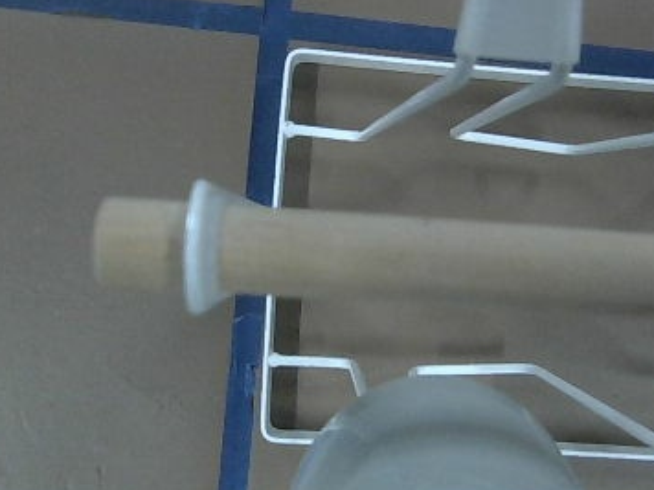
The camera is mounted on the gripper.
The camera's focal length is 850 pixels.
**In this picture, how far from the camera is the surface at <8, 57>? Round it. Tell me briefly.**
The camera is 30 centimeters from the surface at <8, 57>.

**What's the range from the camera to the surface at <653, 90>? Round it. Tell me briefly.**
Depth: 29 centimeters.

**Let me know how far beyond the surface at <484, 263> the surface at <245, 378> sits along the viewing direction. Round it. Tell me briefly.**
by 17 centimeters

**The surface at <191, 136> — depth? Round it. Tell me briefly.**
I'd say 30 centimeters.

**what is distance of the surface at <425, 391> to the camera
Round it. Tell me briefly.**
Approximately 18 centimeters.

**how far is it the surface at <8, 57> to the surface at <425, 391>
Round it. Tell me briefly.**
About 20 centimeters, straight-line.

